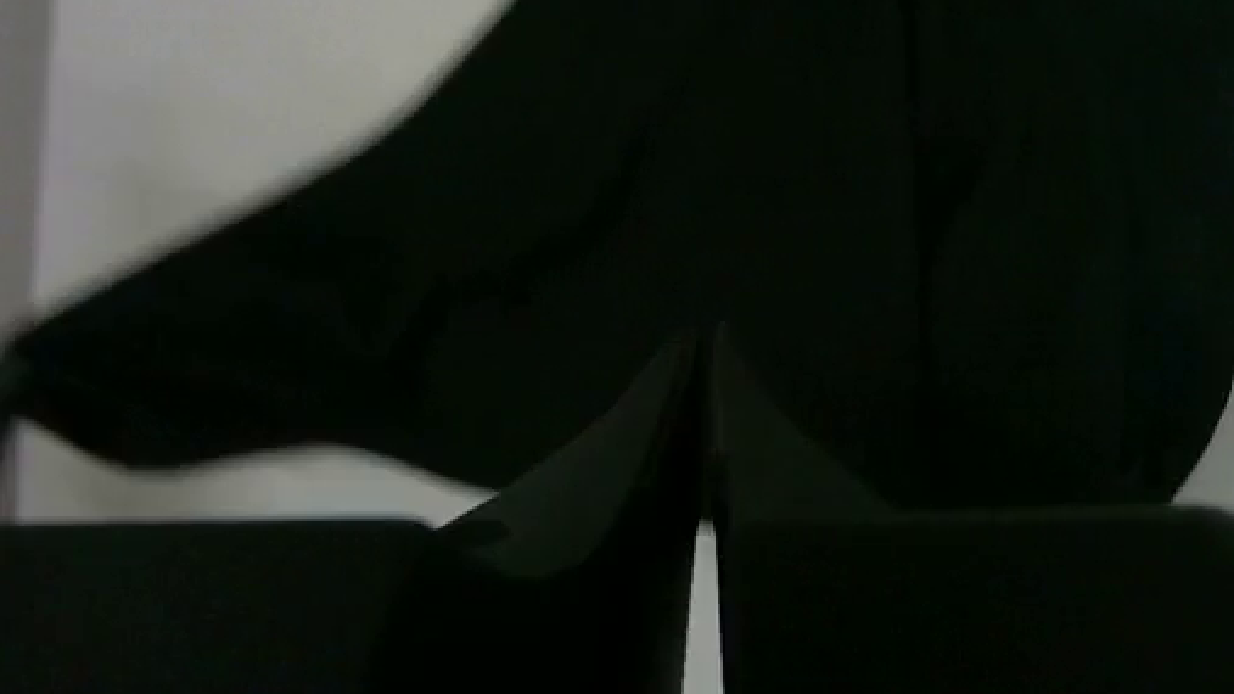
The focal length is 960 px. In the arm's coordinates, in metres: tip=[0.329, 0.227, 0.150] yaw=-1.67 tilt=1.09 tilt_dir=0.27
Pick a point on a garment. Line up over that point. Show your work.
Garment: pixel (823, 103)
Where the gripper would land: (985, 331)
Error right in the picture ≈ -0.043 m
Error up in the picture ≈ 0.064 m
Picture right, in the arm's axes = (cos(yaw), sin(yaw)) = (cos(-1.67), sin(-1.67)) = (-0.099, -0.995)
Picture up, in the arm's axes = (-sin(yaw), cos(yaw)) = (0.995, -0.099)
Move = error right · picture right + error up · picture up = -0.043 · (-0.099, -0.995) + 0.064 · (0.995, -0.099) = (0.068, 0.036) m
Goal = tip + move = (0.329, 0.227) + (0.068, 0.036) = (0.397, 0.263) m
Distance to move = √(0.068² + 0.036²) = 0.077 m
Lined up already (within 0.02 m)? 0.077 ≥ 0.02, so no
